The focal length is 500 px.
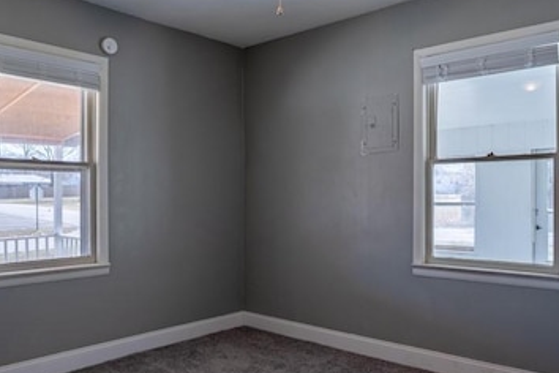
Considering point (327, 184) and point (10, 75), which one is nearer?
point (10, 75)

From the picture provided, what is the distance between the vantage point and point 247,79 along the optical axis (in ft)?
15.7

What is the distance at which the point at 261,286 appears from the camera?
4.61 meters

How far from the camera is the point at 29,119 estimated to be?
3377mm

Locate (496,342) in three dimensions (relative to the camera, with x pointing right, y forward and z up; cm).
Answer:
(141, 320, -101)

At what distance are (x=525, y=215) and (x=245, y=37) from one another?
2716mm

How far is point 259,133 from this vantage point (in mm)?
4672

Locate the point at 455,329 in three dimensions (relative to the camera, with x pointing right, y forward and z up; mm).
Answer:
(1203, 3381, -983)

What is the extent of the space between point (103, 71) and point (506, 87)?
2.82 m

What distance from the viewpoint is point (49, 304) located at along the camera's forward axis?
132 inches

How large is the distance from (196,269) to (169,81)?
1618 millimetres

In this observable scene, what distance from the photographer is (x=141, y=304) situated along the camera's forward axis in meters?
3.90

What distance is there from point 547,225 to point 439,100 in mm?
1119

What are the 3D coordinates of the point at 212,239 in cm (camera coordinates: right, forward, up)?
(-61, 450, -49)

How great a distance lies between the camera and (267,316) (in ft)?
14.8

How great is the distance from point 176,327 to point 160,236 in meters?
0.78

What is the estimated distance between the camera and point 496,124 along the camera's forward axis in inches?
133

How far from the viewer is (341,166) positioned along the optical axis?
160 inches

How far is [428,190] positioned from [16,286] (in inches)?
114

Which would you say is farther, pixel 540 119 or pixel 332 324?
pixel 332 324

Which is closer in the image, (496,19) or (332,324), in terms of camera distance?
(496,19)
